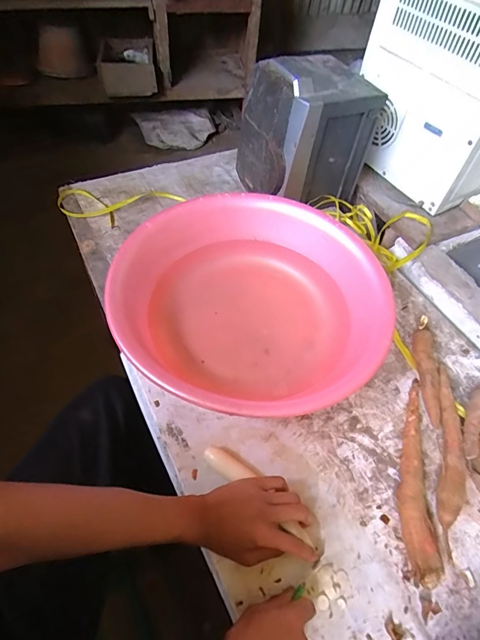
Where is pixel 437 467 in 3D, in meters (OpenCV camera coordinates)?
(0.282, 0.211, 0.549)

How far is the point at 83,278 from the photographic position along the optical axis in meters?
1.631

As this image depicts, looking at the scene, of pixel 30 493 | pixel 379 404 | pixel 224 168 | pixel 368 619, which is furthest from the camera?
pixel 224 168

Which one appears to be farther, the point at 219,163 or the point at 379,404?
the point at 219,163

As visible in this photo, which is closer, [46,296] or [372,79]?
[372,79]

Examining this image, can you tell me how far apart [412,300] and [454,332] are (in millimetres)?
93

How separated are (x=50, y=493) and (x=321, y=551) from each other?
0.335 metres

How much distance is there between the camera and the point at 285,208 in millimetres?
712

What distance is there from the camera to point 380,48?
31.23 inches

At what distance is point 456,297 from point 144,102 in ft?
5.950

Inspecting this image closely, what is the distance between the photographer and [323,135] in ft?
2.363

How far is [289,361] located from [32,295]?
134.7cm

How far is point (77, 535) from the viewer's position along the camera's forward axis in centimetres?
31.7

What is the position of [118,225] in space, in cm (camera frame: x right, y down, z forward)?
(-25.4, -19.6, 80.0)

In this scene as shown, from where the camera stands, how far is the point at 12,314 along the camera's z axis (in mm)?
1486

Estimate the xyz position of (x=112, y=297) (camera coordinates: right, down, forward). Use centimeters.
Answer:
(-18.6, -3.3, 55.8)

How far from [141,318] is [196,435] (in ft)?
0.670

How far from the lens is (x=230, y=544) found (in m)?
0.440

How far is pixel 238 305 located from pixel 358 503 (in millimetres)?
349

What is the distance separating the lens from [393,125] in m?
0.839

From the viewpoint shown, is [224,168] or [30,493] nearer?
[30,493]

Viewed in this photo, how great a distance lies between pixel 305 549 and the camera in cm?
43.5

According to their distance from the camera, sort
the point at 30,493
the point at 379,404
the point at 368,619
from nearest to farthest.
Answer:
the point at 30,493
the point at 368,619
the point at 379,404
